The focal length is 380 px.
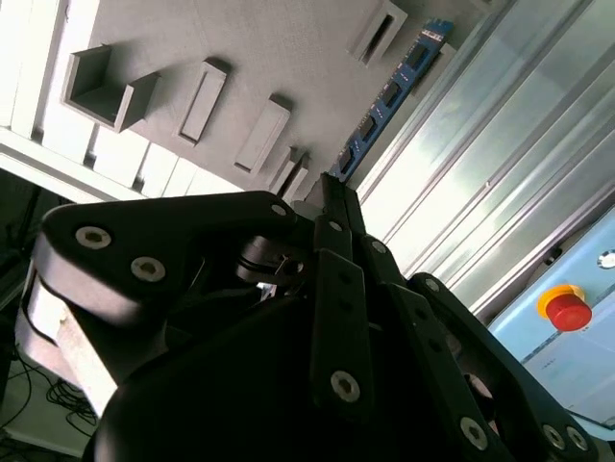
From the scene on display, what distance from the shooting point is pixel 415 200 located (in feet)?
0.995

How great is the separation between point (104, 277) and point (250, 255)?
0.045 m

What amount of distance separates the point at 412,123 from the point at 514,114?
0.234ft

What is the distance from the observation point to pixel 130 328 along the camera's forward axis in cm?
7.0

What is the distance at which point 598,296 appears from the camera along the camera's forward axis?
30.6cm

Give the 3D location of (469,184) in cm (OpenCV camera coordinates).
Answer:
(12.7, -3.4, 29.5)

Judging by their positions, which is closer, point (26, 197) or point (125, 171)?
point (125, 171)

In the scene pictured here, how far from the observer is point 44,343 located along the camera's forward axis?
79mm

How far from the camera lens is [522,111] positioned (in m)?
0.265

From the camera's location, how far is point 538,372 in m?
0.356

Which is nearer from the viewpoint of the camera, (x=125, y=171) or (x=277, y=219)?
(x=277, y=219)

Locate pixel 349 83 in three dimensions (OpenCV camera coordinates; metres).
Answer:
(0.029, -0.097, 0.254)

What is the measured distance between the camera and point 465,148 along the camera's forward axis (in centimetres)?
28.0

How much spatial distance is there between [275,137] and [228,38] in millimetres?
68

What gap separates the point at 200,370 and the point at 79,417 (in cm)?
206.4

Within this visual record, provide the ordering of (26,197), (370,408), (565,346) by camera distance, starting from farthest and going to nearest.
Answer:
(26,197) → (565,346) → (370,408)

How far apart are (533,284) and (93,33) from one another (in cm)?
37.3

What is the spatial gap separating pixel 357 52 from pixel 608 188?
228 millimetres

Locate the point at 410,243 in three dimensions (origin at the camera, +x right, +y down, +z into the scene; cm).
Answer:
(8.9, 1.2, 32.4)

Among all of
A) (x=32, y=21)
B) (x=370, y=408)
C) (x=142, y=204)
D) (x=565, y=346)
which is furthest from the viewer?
(x=565, y=346)

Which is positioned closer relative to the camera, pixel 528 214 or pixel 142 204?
pixel 142 204

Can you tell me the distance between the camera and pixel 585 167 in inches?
11.22

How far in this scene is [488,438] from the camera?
6.7cm
